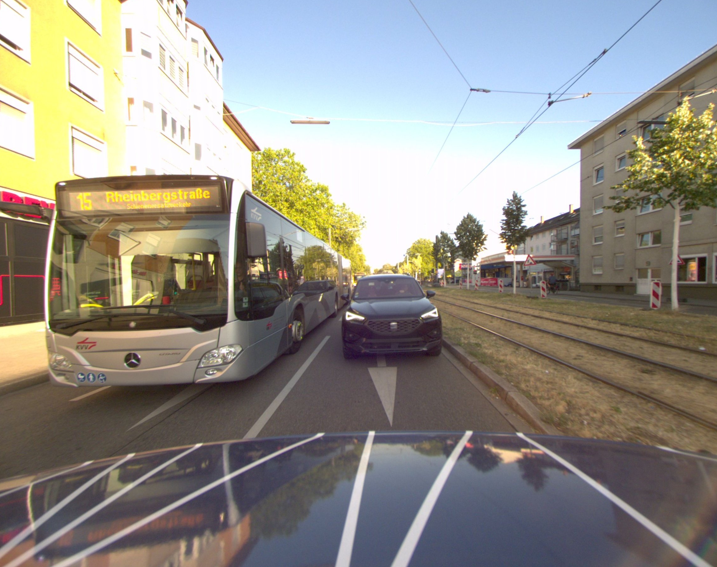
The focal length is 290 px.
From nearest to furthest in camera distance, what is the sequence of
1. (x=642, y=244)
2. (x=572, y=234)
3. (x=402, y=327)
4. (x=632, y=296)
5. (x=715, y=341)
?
(x=402, y=327), (x=715, y=341), (x=632, y=296), (x=642, y=244), (x=572, y=234)

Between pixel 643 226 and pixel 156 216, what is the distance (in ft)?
97.2

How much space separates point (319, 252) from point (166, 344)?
573 cm

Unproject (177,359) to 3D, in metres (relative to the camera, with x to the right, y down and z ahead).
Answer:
(-2.10, 0.88, 3.43)

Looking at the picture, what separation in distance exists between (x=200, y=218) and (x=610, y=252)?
101 feet

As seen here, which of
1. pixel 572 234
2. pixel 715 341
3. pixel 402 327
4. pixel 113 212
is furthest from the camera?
pixel 572 234

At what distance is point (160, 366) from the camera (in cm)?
340

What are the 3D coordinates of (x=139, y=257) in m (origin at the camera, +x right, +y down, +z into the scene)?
(-2.77, -0.32, 3.79)

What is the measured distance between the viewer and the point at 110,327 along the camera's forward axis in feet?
11.6

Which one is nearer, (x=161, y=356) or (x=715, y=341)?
(x=161, y=356)

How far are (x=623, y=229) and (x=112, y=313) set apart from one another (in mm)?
31858

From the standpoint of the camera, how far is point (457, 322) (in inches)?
373

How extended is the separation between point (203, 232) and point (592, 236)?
32.4 meters

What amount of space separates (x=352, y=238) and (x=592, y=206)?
34.3 m

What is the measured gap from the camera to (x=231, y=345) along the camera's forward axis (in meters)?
3.52

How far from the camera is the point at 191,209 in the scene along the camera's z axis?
4.08 metres

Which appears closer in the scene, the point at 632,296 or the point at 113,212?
the point at 113,212

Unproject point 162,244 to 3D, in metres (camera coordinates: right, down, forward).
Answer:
(-2.51, -0.49, 3.82)

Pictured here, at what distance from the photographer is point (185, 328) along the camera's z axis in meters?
3.47

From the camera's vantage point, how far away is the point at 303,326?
21.9 feet

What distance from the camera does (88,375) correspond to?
350 centimetres

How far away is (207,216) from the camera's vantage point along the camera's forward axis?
12.1 feet

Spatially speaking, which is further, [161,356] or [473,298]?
[473,298]
